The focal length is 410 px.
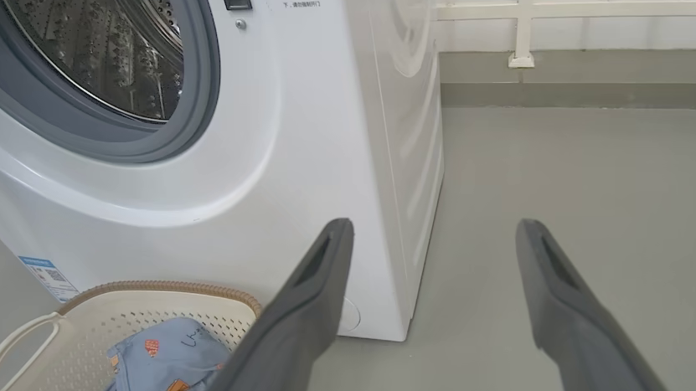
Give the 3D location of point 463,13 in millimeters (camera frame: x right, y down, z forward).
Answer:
(290, -461, 986)

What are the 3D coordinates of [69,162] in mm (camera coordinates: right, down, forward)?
(-312, -38, 517)

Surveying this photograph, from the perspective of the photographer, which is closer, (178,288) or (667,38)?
(178,288)

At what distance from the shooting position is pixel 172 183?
0.490m

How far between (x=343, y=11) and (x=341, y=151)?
4.74 inches

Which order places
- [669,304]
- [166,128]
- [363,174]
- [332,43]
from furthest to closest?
[669,304], [166,128], [363,174], [332,43]

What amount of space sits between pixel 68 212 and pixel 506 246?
60.0 cm

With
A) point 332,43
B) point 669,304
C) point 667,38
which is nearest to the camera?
point 332,43

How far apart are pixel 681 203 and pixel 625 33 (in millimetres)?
615

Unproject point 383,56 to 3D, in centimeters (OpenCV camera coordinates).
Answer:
(3.2, -12.6, 36.7)

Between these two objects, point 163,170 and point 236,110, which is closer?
point 236,110

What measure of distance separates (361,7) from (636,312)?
0.528 m

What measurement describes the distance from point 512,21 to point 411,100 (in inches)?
29.41

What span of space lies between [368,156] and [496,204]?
0.452 meters

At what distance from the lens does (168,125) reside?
0.430 meters

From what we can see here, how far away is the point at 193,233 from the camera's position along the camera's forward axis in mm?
506

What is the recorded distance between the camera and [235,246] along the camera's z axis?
0.502 m

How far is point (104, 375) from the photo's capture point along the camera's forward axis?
58.1 cm

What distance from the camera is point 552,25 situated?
1052 mm

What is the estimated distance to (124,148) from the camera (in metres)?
0.477

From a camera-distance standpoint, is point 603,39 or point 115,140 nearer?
point 115,140

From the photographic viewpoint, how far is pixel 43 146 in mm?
512

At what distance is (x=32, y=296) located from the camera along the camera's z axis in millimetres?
795
